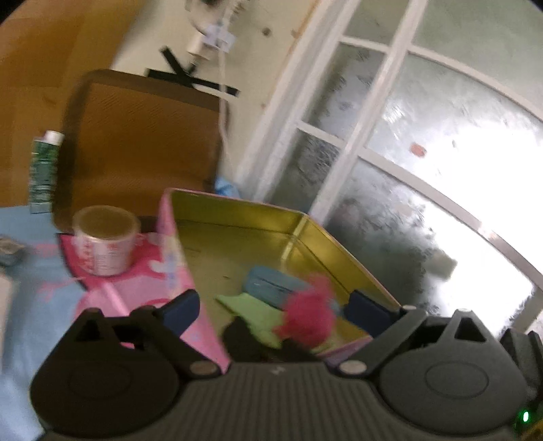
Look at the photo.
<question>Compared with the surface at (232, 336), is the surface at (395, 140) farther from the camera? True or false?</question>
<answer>True</answer>
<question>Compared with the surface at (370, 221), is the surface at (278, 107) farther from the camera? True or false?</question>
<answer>True</answer>
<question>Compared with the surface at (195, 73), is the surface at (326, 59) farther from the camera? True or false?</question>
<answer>True</answer>
